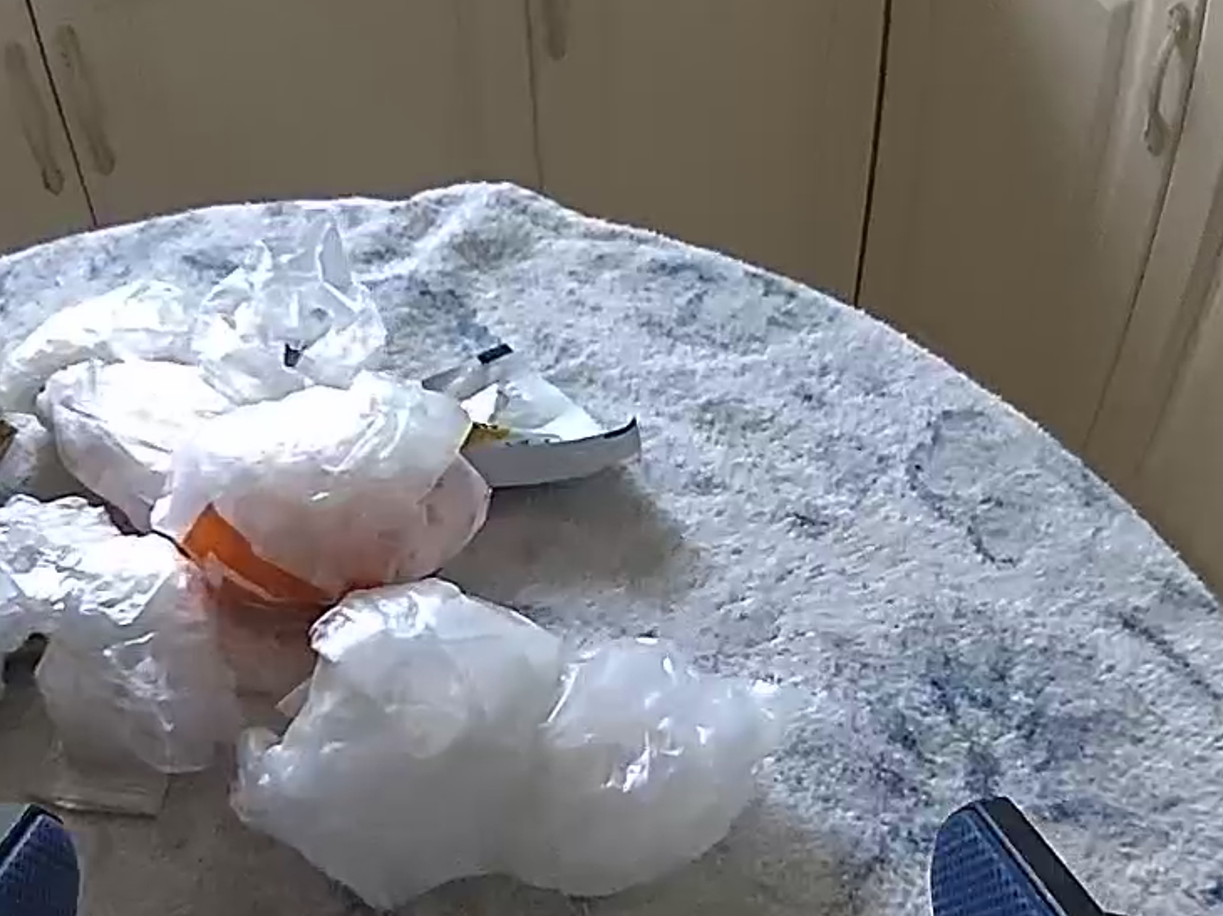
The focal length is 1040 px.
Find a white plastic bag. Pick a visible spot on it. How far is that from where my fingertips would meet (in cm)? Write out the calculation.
Where the fingertips would meet: pixel (503, 793), depth ≈ 12.9 cm
White plastic bag: pixel (300, 501), depth ≈ 15.7 cm
Forward = object depth - fingertip depth = 15.7 - 12.9 = 2.8 cm
Right of the fingertips ≈ -3.1 cm
Down from the fingertips ≈ -3.8 cm
Straight-line distance = √(forward² + right² + down²) = √(2.8² + (-3.1)² + (-3.8)²) = 5.6 cm
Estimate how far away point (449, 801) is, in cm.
13.8
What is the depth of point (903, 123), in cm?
101.0
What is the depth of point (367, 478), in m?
0.16
